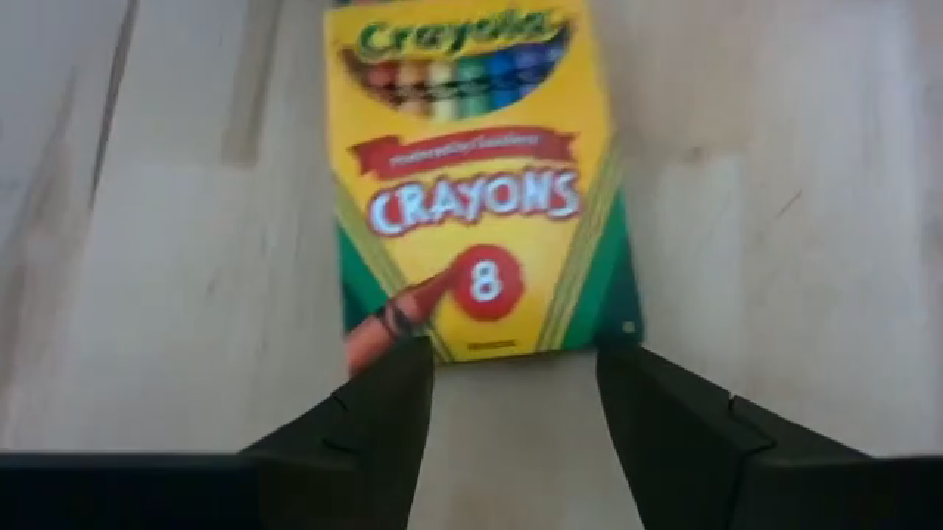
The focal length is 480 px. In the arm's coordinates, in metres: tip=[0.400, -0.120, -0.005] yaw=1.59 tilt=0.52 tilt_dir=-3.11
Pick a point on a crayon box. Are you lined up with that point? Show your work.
Crayon box: at (476, 167)
Where the gripper would land: (518, 352)
Offset right in the picture ≈ -0.010 m
Offset up in the picture ≈ 0.044 m
Picture right, in the arm's axes = (cos(yaw), sin(yaw)) = (cos(1.59), sin(1.59)) = (-0.019, 1.000)
Picture up, in the arm's axes = (-sin(yaw), cos(yaw)) = (-1.000, -0.019)
Move = offset right × picture right + offset up × picture up = -0.010 × (-0.019, 1.000) + 0.044 × (-1.000, -0.019) = (-0.044, -0.011) m
Goal = tip + move = (0.400, -0.120) + (-0.044, -0.011) = (0.356, -0.131) m
Distance to move = √((-0.044)² + (-0.011)²) = 0.045 m
Lined up (within 0.02 m)? 0.045 ≥ 0.02, so no
